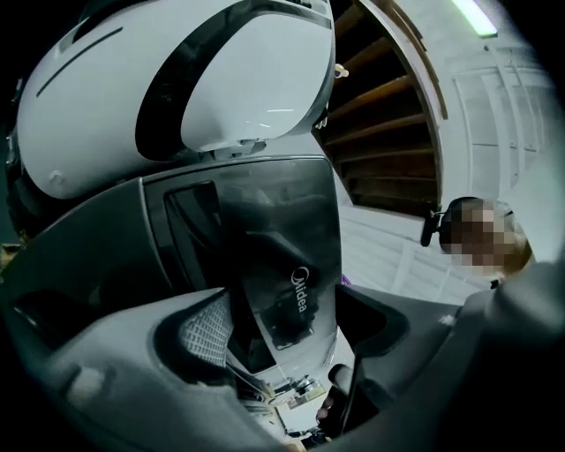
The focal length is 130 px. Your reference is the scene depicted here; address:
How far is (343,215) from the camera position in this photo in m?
2.097

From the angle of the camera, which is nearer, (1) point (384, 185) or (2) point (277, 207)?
(2) point (277, 207)

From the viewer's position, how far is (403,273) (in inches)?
52.67

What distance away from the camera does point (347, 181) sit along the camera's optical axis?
70.11 inches

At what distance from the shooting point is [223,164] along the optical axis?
76 millimetres

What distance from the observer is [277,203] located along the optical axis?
0.091m

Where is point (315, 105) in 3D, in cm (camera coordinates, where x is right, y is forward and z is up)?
(8.2, 27.2, 30.4)

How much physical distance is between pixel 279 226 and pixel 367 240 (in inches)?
94.55

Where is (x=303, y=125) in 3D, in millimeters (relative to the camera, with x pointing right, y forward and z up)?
(65, 382, 324)

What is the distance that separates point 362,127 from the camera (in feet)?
3.109

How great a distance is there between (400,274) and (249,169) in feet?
6.956

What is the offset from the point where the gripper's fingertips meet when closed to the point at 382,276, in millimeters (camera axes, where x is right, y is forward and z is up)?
(1622, 1705, -827)

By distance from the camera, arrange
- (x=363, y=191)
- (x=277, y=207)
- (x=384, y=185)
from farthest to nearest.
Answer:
(x=363, y=191) > (x=384, y=185) > (x=277, y=207)

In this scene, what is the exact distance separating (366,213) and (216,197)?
1.982 m

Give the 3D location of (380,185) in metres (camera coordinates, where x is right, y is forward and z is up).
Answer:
(1.181, 1.380, 0.458)

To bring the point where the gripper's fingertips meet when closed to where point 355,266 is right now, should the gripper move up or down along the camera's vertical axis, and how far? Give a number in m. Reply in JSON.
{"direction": "down", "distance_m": 0.789}

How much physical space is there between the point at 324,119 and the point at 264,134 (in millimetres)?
260

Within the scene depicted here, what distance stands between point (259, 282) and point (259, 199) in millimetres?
58

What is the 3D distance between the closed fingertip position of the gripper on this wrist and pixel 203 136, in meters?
0.353

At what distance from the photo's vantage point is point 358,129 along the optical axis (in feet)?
3.245

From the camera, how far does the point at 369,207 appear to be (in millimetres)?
1782

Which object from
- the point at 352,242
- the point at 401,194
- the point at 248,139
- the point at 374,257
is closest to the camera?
the point at 248,139

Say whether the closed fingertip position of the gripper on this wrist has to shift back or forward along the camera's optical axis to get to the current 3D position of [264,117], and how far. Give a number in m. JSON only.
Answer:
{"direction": "forward", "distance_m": 0.162}

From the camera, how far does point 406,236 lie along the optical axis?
3.911 feet

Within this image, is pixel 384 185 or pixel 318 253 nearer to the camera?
pixel 318 253

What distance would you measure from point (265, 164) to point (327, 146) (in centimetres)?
180.8

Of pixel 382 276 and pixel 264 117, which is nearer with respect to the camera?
pixel 264 117
